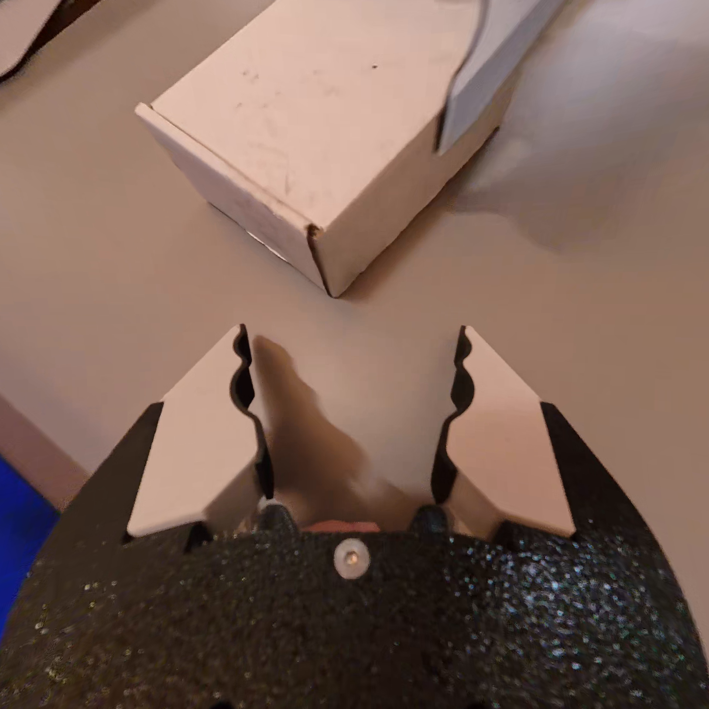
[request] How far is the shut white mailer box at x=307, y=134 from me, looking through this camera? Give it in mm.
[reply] 121
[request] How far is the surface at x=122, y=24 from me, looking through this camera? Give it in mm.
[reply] 231
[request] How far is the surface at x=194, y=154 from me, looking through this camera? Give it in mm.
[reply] 123
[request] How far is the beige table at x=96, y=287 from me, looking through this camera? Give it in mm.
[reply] 172
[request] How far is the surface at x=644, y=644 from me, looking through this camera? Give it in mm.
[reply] 44
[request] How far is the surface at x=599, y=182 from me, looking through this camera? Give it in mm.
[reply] 167
